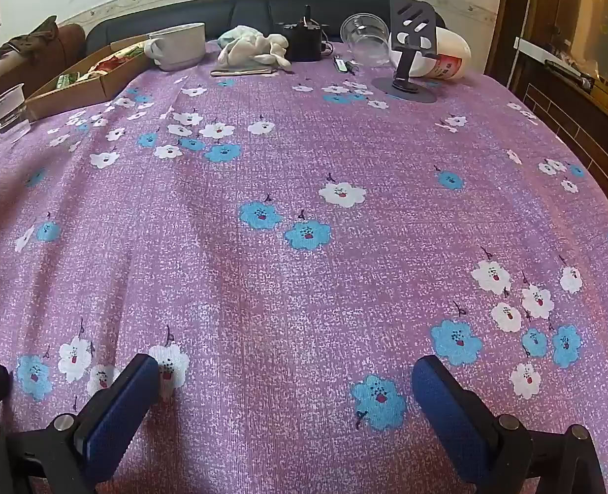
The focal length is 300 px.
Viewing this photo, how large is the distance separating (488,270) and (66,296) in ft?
0.75

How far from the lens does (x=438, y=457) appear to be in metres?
0.09

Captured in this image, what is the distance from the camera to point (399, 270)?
14.3 centimetres

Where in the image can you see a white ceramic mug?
[178,47]

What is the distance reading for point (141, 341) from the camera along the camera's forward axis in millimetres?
110

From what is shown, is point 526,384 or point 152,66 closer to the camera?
point 526,384

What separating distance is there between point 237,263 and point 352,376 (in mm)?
73

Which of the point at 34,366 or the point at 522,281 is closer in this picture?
the point at 34,366

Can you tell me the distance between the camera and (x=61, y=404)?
85mm

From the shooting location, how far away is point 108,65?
371 millimetres

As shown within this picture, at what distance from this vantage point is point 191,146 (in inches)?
8.09

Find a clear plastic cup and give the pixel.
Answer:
[6,110]

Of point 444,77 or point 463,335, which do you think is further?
point 444,77

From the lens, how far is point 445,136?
24.4 cm

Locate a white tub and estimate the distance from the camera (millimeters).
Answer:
(451,58), 327 millimeters

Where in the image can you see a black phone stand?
[408,55]

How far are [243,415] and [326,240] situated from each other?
92mm

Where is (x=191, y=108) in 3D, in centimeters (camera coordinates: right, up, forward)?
(-10.1, 13.0, 24.6)

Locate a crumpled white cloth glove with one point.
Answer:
(254, 49)

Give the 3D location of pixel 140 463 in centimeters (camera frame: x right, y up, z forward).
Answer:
(-5.8, -7.7, 7.6)

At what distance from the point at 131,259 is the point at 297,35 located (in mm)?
378

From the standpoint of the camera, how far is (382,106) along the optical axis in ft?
0.90
